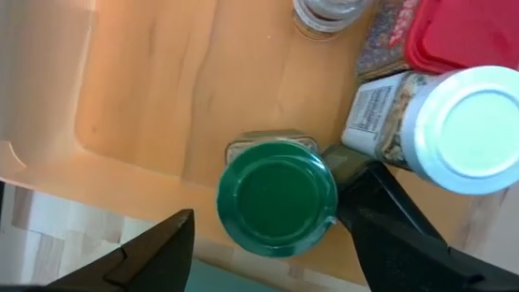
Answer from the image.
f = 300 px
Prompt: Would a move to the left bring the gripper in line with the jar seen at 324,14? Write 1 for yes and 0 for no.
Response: 0

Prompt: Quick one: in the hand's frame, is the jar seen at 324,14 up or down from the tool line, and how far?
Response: 3.0 inches up

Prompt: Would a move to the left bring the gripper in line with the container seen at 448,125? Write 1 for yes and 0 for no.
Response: 0

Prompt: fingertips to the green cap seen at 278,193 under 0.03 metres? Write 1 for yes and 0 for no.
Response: 1

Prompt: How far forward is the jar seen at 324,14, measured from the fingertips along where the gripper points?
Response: approx. 3.2 inches

